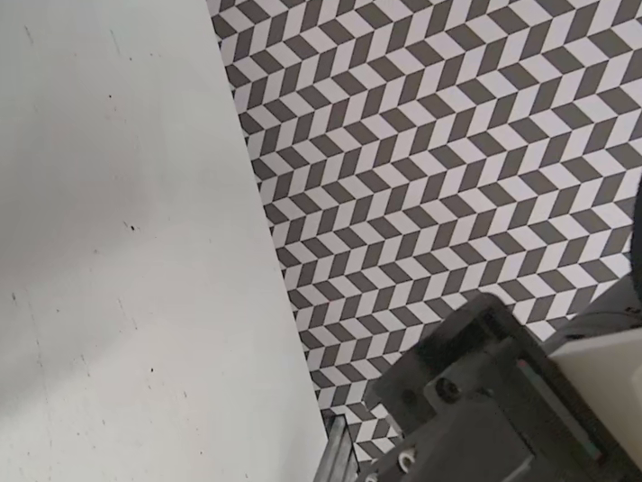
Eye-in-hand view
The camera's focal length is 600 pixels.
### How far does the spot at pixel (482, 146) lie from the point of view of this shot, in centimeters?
67.2 centimeters

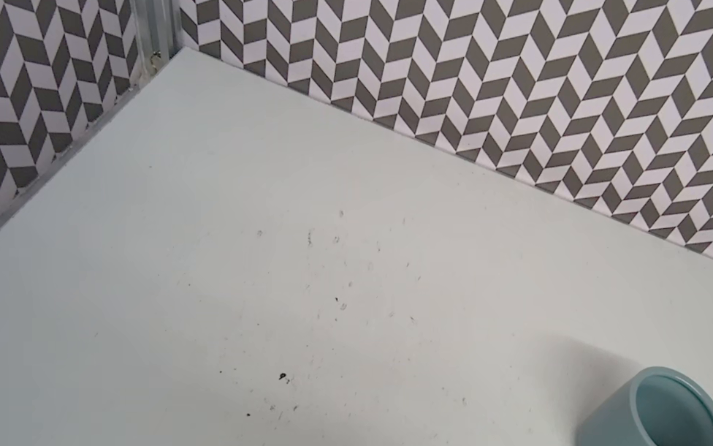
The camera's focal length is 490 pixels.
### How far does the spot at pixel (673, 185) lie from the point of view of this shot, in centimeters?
53.7 centimeters

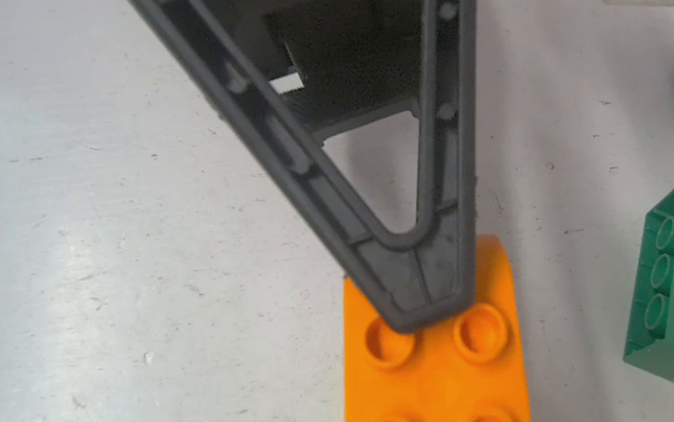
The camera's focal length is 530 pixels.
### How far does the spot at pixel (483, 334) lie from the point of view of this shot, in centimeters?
8.9 centimeters

